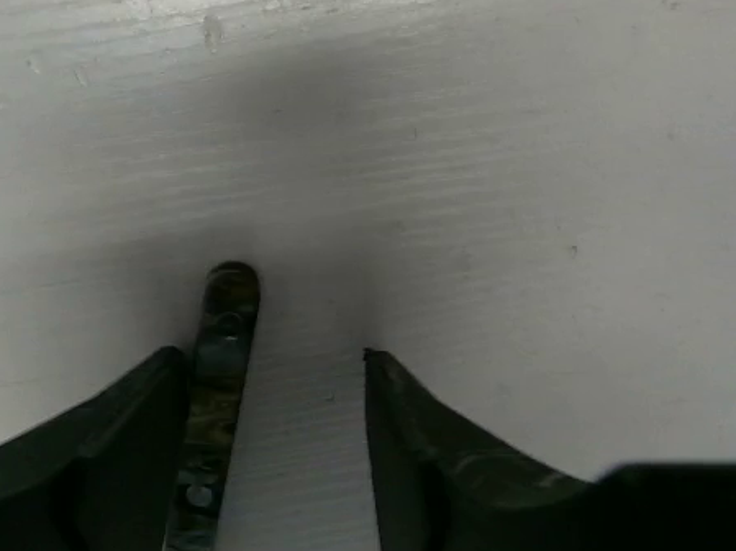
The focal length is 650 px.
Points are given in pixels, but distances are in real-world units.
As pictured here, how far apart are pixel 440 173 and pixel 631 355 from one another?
0.066 meters

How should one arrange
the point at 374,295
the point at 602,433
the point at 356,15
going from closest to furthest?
the point at 356,15, the point at 374,295, the point at 602,433

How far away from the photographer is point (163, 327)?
5.55 inches

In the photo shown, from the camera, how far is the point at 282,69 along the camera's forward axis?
12.6 centimetres

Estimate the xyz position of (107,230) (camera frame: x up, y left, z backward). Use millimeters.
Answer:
(10, 55, -132)

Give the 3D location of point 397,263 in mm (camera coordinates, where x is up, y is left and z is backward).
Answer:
(3, -6, -143)

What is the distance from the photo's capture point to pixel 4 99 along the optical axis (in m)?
0.120

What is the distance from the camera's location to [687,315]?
0.157m

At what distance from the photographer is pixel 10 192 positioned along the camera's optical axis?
126 millimetres

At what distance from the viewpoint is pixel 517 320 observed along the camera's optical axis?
0.497 ft

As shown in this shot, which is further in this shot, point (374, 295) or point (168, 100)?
point (374, 295)

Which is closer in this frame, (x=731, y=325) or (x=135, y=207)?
(x=135, y=207)

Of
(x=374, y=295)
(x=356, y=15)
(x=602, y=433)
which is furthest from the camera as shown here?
(x=602, y=433)

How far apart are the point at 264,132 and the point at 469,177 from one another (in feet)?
0.144

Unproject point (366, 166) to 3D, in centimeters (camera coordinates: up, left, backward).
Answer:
(2.3, 0.1, -13.5)

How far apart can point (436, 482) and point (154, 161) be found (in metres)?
0.088

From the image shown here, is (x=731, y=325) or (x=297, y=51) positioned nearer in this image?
(x=297, y=51)

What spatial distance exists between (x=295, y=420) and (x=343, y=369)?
0.058 feet

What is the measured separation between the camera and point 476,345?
15.2 centimetres

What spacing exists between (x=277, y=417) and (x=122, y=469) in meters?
0.063

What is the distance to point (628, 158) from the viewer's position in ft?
0.464

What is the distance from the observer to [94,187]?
128 mm

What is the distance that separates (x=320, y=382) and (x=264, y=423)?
0.017m
